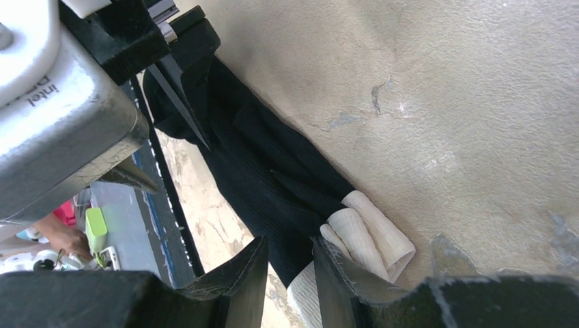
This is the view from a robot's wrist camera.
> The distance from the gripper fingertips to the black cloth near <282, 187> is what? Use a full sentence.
The black cloth near <282, 187> lies roughly 3.6 centimetres from the fingertips.
